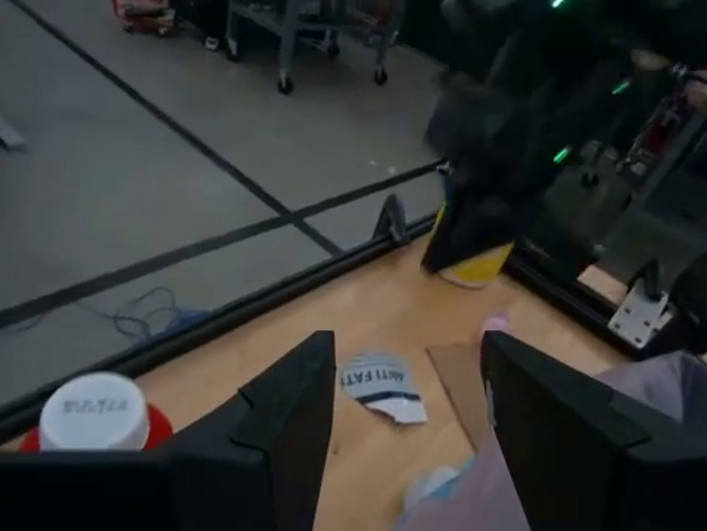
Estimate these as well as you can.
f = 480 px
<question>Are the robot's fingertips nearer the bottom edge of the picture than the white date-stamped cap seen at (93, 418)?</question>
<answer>no</answer>
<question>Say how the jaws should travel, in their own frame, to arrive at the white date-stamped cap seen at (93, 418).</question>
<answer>left 4.9 inches, down 2.7 inches and forward 2.6 inches</answer>
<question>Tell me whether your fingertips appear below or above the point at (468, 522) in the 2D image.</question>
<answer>above</answer>
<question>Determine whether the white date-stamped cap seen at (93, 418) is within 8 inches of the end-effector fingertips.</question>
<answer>yes</answer>
